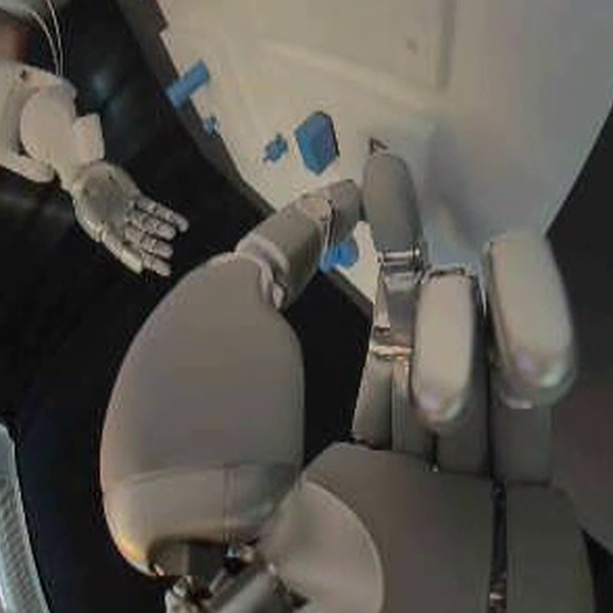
Question: Which of these is closer to the viewer: point [511, 115] or point [578, 409]?
Answer: point [511, 115]

Question: Where along the depth axis is point [472, 159], counting from the camera?
Answer: roughly 8.5 cm

Question: what is distance of point [584, 163] to the camera
Answer: roughly 5.2 cm

Question: quick q: point [543, 178] under 3 cm from the cam? Answer yes or no.
Answer: no

Question: In this picture, how far from the camera is point [428, 174]?
Answer: roughly 10.6 cm

Question: From point [578, 409], how far is point [543, 178]?
Answer: roughly 14.3 cm

Question: Next, the distance between point [584, 163] and point [428, 174].
Answer: roughly 6.3 cm

Question: What's the depth of point [574, 449] in this frame?
Answer: roughly 14.8 cm

